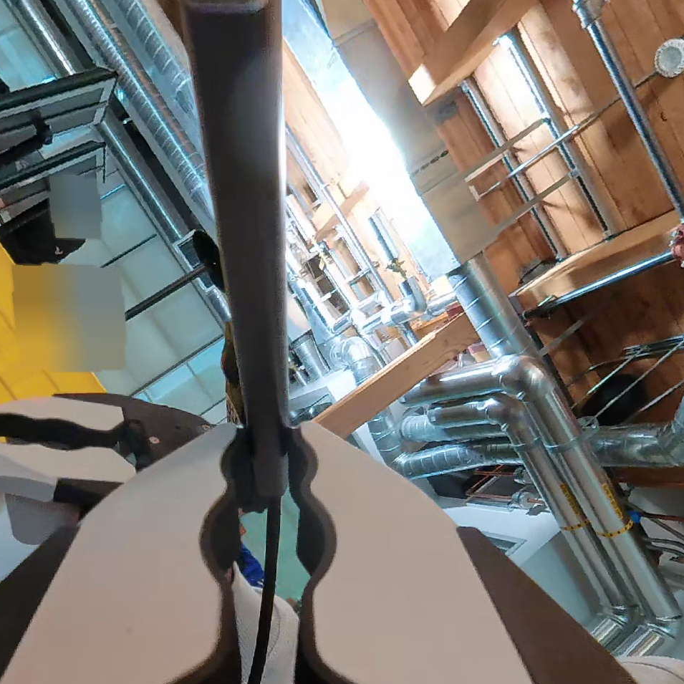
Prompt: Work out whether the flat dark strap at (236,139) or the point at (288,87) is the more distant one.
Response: point at (288,87)

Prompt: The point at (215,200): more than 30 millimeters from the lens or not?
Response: Yes

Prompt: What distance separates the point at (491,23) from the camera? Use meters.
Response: 2.954

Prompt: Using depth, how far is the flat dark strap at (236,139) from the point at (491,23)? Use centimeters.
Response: 320.2

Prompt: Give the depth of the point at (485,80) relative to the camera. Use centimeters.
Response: 354.4

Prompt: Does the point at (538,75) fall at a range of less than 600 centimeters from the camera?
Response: Yes

